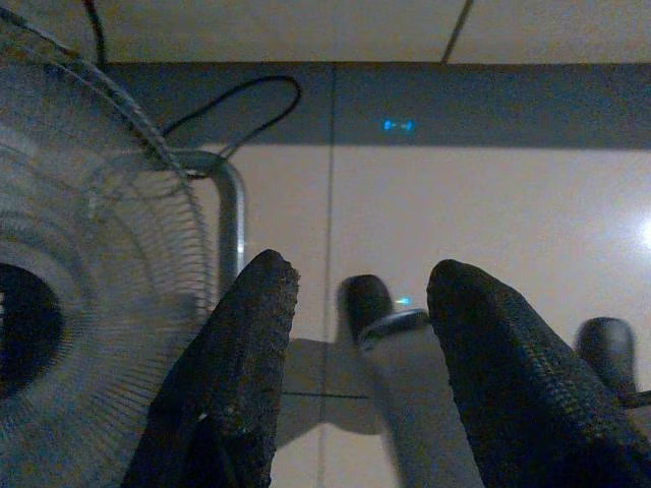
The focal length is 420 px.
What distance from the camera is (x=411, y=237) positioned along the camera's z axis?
61.4cm

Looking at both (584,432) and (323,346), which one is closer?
(584,432)

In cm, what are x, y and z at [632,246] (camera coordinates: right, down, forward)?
(45.0, 0.2, 59.1)

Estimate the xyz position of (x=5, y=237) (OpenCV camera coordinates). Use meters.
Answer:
(-0.221, -0.005, 0.281)

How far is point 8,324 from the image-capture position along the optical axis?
26.5 centimetres

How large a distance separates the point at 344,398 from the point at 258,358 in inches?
23.72

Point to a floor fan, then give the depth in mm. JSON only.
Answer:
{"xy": [71, 284], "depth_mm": 310}

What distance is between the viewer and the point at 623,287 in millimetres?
585

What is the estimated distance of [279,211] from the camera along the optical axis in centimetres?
62.1

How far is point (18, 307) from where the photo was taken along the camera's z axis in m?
0.270

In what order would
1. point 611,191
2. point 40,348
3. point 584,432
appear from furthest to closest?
point 611,191 > point 40,348 > point 584,432

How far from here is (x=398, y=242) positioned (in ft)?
2.014

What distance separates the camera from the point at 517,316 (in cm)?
7.1

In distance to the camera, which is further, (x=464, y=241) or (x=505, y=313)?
(x=464, y=241)

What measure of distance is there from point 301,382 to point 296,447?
0.100 m

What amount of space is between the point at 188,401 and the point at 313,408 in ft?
2.029

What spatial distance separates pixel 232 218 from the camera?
24.36 inches

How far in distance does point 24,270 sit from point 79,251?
56 mm
